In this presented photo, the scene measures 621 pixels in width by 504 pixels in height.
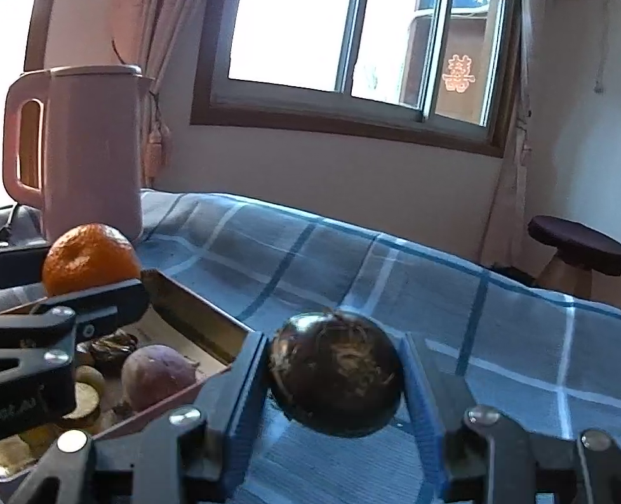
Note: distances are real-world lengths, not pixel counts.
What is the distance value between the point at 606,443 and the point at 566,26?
2.847 meters

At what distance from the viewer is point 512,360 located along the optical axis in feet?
1.058

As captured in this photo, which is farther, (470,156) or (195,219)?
(470,156)

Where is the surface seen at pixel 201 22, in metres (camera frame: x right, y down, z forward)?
(-0.344, -0.701, 1.011)

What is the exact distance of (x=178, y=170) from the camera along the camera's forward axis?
1.181 metres

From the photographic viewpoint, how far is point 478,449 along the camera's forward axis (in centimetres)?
6.8

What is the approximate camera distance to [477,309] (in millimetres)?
364

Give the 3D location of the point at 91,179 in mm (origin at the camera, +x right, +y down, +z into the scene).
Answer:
(-252, -82, 391)

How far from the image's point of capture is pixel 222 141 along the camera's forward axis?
1226 millimetres

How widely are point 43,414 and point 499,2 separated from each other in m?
2.601

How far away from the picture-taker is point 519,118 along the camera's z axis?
2.060 meters

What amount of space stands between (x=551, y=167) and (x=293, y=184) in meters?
1.827

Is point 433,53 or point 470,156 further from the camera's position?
point 470,156

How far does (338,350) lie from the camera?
10.8 cm

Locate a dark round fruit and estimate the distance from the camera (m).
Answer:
[336, 374], 0.103 m

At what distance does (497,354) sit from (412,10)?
5.780 feet

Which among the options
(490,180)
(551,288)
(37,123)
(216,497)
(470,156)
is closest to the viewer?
(216,497)

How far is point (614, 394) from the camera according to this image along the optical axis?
27.5 cm
